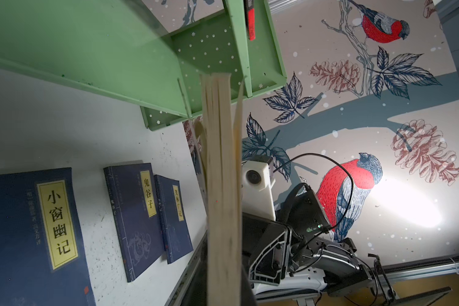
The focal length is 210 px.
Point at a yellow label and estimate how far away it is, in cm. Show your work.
Location: (60, 232)
Edge pixels: (50, 182), (65, 263)
Size in pixels = √((65 − 50)² + (263 − 182)²) = 82 px
True size ≈ 9.1 cm
Depth = focal length × true size / size in pixels = 210 × 9.1 / 82 = 23.3 cm
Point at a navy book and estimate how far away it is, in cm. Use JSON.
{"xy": [9, 287], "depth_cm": 19.0}
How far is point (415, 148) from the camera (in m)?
0.703
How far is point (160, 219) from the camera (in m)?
0.465
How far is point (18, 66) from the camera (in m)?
0.134
